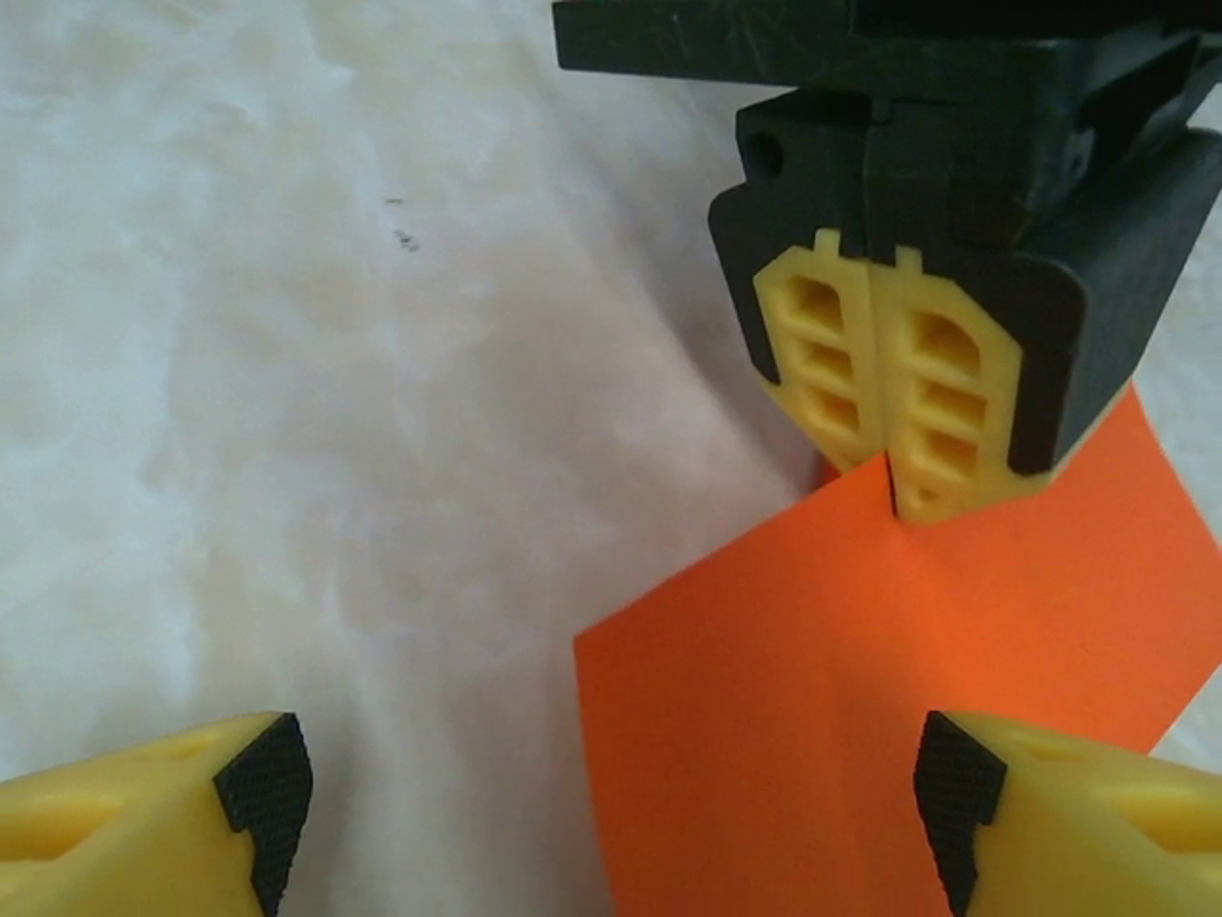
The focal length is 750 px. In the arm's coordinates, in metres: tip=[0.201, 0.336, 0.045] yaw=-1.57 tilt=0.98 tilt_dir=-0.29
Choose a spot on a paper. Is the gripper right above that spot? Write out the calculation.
Paper: at (898, 707)
Spot straight below the gripper: (529, 773)
Error right in the picture ≈ 0.061 m
Error up in the picture ≈ 0.011 m
Picture right, in the arm's axes = (cos(yaw), sin(yaw)) = (cos(-1.57), sin(-1.57)) = (0.001, -1.000)
Picture up, in the arm's axes = (-sin(yaw), cos(yaw)) = (1.000, 0.001)
Move = error right × picture right + error up × picture up = 0.061 × (0.001, -1.000) + 0.011 × (1.000, 0.001) = (0.011, -0.061) m
Goal = tip + move = (0.201, 0.336) + (0.011, -0.061) = (0.212, 0.275) m
Length of the move = √(0.011² + (-0.061)²) = 0.062 m
Lined up (within 0.02 m)? 0.062 ≥ 0.02, so no
